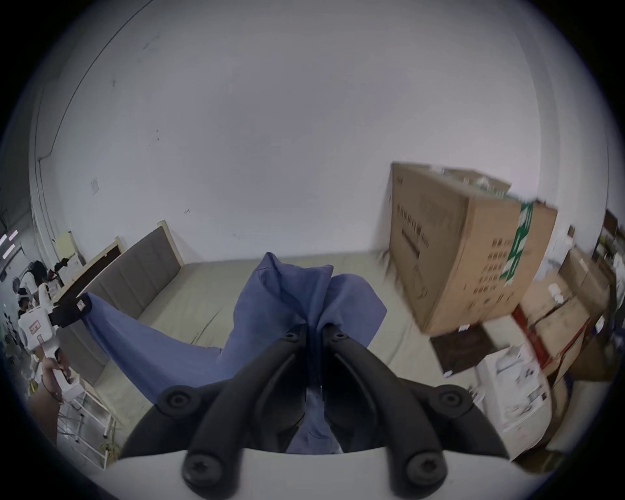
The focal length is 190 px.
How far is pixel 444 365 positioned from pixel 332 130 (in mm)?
1073

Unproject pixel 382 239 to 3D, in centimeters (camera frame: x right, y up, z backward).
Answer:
(41.0, 6.3, -102.9)

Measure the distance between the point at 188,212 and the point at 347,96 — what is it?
3.853 ft

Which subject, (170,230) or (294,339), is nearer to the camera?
(294,339)

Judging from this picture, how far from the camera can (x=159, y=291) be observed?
95.4cm

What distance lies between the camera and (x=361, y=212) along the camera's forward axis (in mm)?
964

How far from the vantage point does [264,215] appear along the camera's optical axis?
3.360 ft

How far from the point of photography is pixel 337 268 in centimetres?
97.7

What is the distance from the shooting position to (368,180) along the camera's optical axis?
2.868 ft

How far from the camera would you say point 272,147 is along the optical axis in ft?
2.728

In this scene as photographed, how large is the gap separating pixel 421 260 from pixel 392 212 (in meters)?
0.408

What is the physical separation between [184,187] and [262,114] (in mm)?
680

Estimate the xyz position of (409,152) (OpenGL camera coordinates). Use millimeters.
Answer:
(491, 496, -774)

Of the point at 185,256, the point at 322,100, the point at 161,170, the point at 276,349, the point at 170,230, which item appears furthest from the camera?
the point at 185,256

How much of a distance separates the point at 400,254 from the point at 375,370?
0.892m

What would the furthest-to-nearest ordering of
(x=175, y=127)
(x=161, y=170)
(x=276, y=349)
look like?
(x=161, y=170) > (x=175, y=127) > (x=276, y=349)

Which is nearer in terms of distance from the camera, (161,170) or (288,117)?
(288,117)

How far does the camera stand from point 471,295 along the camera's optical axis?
0.439 m

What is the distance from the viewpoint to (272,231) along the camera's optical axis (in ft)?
3.509

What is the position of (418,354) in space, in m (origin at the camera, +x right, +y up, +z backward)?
(0.359, -0.354, -0.495)

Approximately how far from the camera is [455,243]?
0.383m

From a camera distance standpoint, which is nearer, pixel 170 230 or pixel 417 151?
pixel 417 151

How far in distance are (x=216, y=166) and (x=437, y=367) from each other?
1366 millimetres
